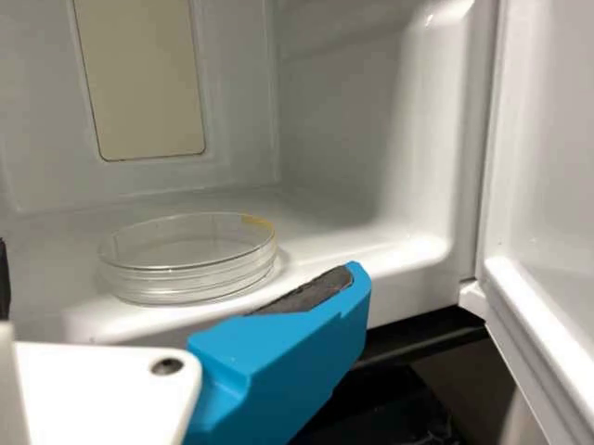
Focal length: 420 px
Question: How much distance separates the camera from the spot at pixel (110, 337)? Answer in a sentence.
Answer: It's about 168 mm away.

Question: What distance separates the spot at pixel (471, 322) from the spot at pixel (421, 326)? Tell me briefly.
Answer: About 31 mm apart.

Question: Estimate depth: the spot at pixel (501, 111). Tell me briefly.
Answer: Looks like 209 mm.

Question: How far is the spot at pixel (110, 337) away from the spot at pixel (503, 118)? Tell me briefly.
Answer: Around 206 mm.

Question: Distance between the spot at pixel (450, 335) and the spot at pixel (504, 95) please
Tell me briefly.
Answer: ~128 mm

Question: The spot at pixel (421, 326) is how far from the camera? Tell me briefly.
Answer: About 230 mm.

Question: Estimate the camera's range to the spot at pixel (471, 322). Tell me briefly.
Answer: Depth: 237 mm.

